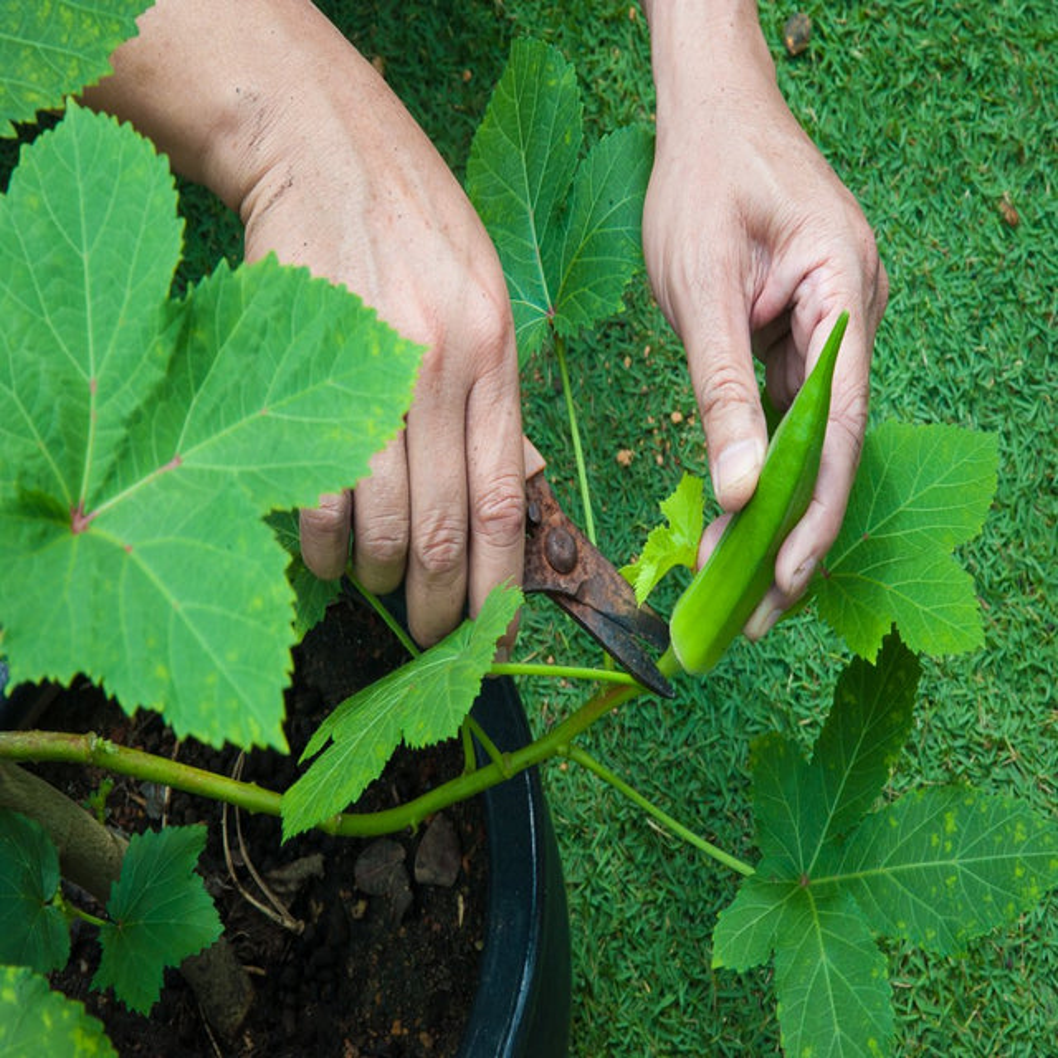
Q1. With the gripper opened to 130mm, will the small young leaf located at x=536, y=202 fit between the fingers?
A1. Yes

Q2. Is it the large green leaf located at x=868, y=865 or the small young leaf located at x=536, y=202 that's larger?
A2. The large green leaf

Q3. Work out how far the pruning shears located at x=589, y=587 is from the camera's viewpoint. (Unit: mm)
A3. 521mm

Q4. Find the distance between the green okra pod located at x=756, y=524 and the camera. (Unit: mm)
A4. 492mm

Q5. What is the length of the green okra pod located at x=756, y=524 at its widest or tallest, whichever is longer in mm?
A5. 116mm

